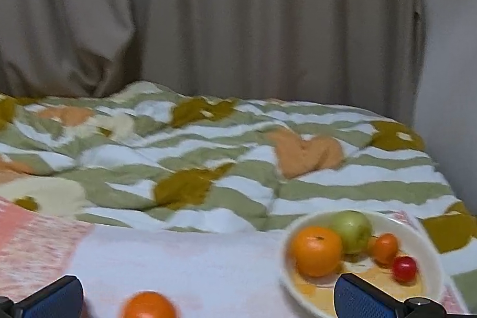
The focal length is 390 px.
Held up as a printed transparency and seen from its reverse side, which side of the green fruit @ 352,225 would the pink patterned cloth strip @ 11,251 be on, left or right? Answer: right
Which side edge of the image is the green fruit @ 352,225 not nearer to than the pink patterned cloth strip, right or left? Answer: left
